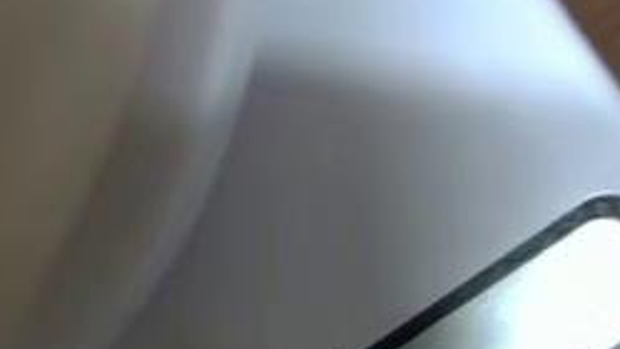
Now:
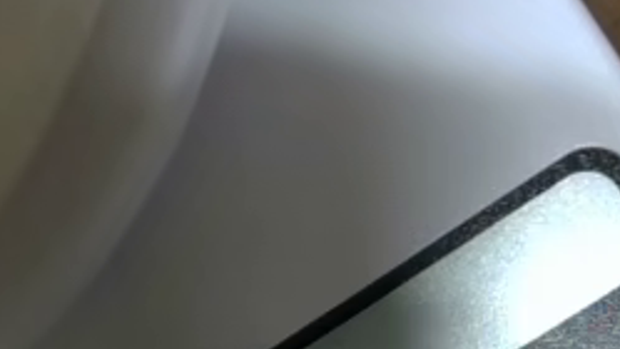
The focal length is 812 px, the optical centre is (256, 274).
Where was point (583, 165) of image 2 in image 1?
[600, 213]
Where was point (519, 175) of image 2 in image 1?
[537, 222]
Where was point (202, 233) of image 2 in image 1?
[228, 283]
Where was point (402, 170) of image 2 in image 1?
[421, 220]
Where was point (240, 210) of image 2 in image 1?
[264, 261]
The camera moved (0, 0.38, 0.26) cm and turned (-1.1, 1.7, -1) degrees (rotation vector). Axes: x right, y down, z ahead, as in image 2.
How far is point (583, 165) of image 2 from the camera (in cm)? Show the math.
Match in image 1: (600, 213)
Lens distortion: small
With the camera's turn undone = (600, 213) rotated by (1.1, -1.7, 1) degrees = (574, 204)
Shift in y = 204 − 165 = 39 px
Pixels from centre = 204 − 274 = -70 px
Depth = (focal length × move down − pixels from centre × move ahead) / shift = (812 × 0.38 − (-70) × 0.26) / 39 = (308.56 − (-18.2)) / 39 = 326.76 / 39 = 8.4 cm
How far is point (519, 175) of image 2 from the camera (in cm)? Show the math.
Match in image 1: (537, 222)
Lens distortion: small
With the camera's turn undone = (537, 222) rotated by (1.1, -1.7, 1) degrees = (512, 212)
Shift in y = 212 − 175 = 37 px
Pixels from centre = 212 − 274 = -62 px
Depth = (focal length × move down − pixels from centre × move ahead) / shift = (812 × 0.38 − (-62) × 0.26) / 37 = (308.56 − (-16.12)) / 37 = 324.68 / 37 = 8.8 cm
